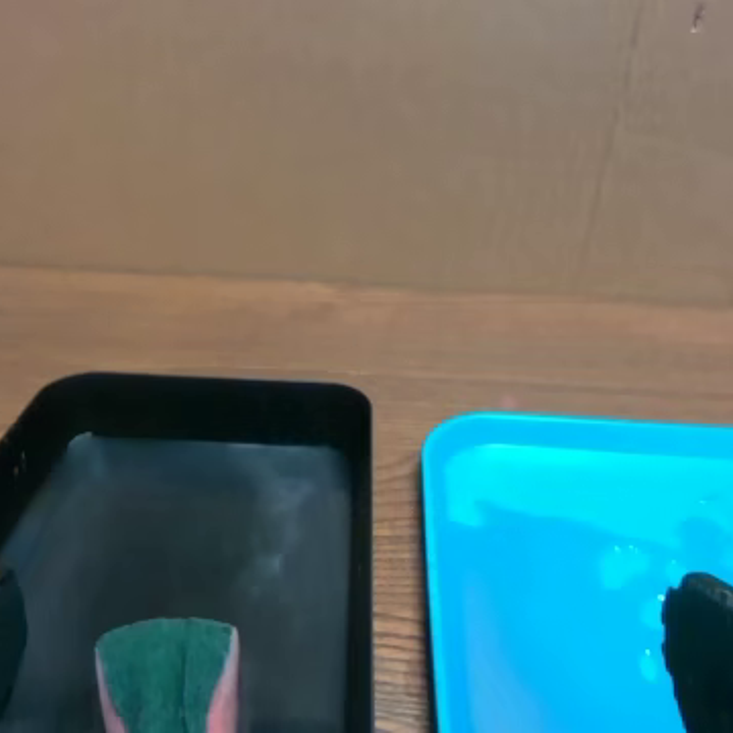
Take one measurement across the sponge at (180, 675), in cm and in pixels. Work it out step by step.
Physical size ≈ 4.9 cm
Edge pixels: (98, 675), (237, 675)
Size in the image = 237 − 98 = 139 px
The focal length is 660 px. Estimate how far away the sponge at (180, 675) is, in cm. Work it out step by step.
Depth = focal length × physical size / size in the image = 660 × 4.9 / 139 = 23.3 cm
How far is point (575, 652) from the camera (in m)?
0.28
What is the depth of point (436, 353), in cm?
51.1
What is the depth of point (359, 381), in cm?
47.1
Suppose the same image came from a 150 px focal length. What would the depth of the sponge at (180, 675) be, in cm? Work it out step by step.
Depth = focal length × physical size / size in the image = 150 × 4.9 / 139 = 5.3 cm
